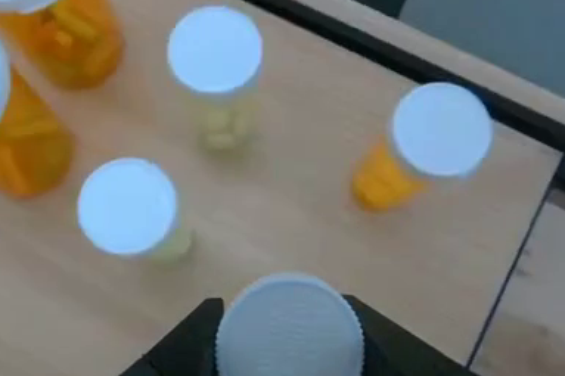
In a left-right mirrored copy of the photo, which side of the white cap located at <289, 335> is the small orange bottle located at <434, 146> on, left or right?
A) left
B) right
A
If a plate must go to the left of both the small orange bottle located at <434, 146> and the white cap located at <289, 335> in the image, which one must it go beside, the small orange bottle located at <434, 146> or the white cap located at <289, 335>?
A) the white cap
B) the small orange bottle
A
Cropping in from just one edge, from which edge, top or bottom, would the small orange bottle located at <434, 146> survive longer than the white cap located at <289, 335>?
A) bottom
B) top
A
